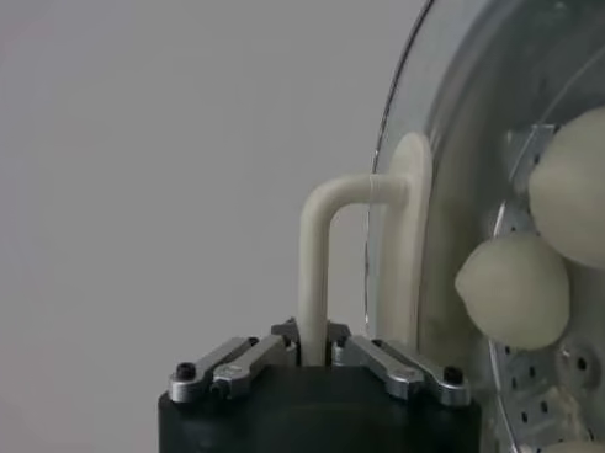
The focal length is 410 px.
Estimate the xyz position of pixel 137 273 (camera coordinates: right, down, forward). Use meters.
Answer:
(-0.212, 0.061, 0.514)

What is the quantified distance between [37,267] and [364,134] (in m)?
0.445

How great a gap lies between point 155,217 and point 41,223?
0.146 meters

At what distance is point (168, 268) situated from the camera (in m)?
0.515

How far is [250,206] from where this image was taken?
0.506 meters

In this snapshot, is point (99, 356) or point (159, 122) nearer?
point (159, 122)

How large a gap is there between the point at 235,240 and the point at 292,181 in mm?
103

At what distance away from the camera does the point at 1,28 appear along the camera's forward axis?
1.534 ft

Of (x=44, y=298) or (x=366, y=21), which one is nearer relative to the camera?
(x=366, y=21)

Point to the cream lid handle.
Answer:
(318, 246)

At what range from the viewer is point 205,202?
1.653 feet

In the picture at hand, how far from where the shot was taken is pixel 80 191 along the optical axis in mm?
497

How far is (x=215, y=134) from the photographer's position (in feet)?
1.602

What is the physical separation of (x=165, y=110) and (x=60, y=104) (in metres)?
0.129

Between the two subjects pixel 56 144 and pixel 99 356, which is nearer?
pixel 56 144

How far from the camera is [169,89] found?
47.9 centimetres

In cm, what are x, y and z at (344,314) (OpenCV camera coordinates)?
(5.5, 11.6, 53.6)

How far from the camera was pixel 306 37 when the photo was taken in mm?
472
